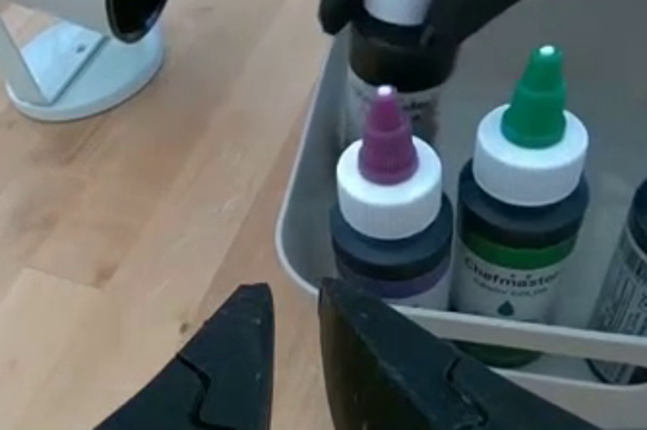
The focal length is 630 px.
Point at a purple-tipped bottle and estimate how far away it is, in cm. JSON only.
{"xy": [392, 217], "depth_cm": 15.8}
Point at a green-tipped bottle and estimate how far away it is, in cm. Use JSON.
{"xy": [522, 179], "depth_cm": 15.5}
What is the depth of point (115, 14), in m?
0.320
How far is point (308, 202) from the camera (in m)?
0.202
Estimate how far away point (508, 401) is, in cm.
6.4
